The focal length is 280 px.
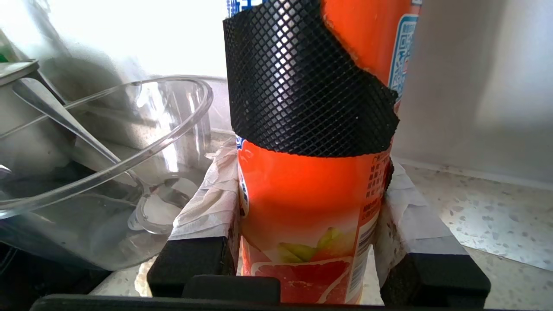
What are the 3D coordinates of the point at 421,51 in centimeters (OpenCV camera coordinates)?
(7.0, -5.3, 13.4)

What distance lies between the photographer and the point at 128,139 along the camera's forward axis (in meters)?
0.35

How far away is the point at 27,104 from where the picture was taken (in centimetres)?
23.7

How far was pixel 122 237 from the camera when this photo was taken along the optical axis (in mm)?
193

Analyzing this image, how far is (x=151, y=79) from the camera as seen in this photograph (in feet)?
0.88

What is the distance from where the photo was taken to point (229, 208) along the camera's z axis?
9.4 centimetres

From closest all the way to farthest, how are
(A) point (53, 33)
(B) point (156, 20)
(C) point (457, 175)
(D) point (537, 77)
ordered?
(D) point (537, 77)
(C) point (457, 175)
(B) point (156, 20)
(A) point (53, 33)

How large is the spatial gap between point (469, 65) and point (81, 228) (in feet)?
0.75

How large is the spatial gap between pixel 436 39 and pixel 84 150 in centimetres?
31.3

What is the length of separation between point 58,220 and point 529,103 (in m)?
0.25

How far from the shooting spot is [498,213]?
0.14 meters

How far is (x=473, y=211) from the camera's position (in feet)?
0.50

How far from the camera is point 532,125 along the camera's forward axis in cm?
12.1

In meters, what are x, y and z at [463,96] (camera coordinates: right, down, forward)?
(0.088, -0.030, 0.131)

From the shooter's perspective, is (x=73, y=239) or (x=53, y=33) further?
(x=53, y=33)

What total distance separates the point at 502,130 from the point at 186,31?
0.728 feet

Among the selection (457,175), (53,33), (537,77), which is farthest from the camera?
(53,33)

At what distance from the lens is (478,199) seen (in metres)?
0.15

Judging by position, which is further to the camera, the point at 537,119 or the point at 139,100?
the point at 139,100

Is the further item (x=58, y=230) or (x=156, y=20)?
(x=156, y=20)

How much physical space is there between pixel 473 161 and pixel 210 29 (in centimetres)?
19.4

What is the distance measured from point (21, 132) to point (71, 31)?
0.527ft

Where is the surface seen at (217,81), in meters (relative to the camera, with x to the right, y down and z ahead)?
(-0.050, -0.066, 0.237)
